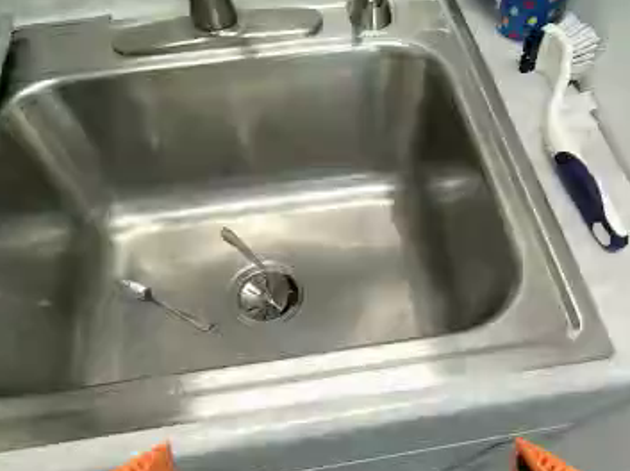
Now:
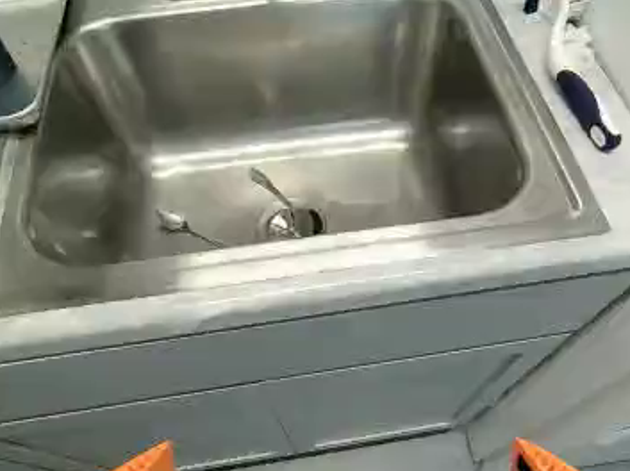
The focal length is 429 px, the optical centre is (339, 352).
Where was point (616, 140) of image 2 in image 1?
[623, 240]
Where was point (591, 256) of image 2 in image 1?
[593, 384]
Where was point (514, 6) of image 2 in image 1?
[509, 62]
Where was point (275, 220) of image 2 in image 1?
[247, 287]
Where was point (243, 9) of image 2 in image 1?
[206, 66]
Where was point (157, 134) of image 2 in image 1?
[116, 193]
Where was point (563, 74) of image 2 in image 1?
[562, 155]
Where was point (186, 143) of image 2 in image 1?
[148, 201]
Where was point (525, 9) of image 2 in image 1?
[521, 67]
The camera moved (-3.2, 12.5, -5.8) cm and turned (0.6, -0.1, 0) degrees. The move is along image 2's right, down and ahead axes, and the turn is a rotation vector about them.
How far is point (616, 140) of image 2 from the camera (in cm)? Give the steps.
In image 1: (623, 240)
Lens distortion: small
With the camera's turn undone = (623, 240) rotated by (-0.6, 0.1, 0) degrees = (623, 245)
Disparity in y = 245 − 140 = 105 px
Pixels from centre = 245 − 352 = -107 px
Depth = (focal length × move down − pixels from centre × move ahead) ÷ disparity = (429 × 12.5 − (-107) × (-5.8)) ÷ 105 = (5362.5 − 620.6) ÷ 105 = 4741.9 ÷ 105 = 45.2 cm
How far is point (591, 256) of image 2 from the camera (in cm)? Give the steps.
In image 1: (593, 384)
Lens distortion: small
With the camera's turn undone = (593, 384) rotated by (-0.6, 0.1, 0) degrees = (594, 389)
Disparity in y = 389 − 256 = 133 px
Pixels from centre = 389 − 352 = 37 px
Depth = (focal length × move down − pixels from centre × move ahead) ÷ disparity = (429 × 12.5 − 37 × (-5.8)) ÷ 133 = (5362.5 − (-214.6)) ÷ 133 = 5577.1 ÷ 133 = 41.9 cm
